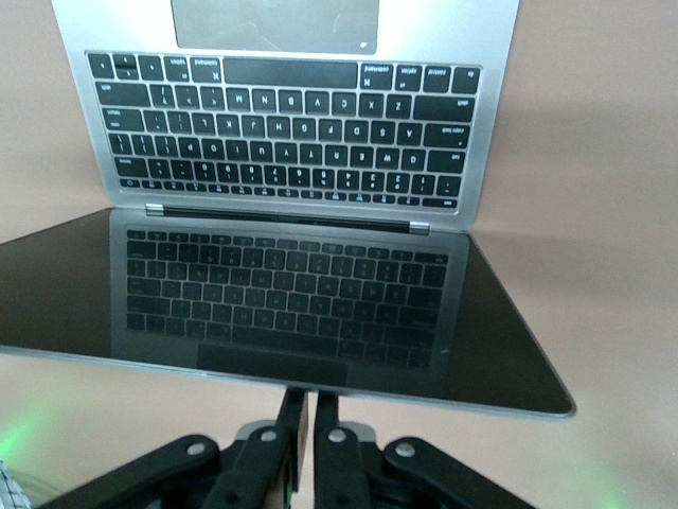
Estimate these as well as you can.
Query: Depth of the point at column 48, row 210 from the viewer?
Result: 36 centimeters
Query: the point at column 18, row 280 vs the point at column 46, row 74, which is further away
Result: the point at column 46, row 74
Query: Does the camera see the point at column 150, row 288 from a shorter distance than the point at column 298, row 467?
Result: no
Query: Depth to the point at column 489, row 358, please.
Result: 16 centimeters
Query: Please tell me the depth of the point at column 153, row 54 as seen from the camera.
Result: 28 centimeters
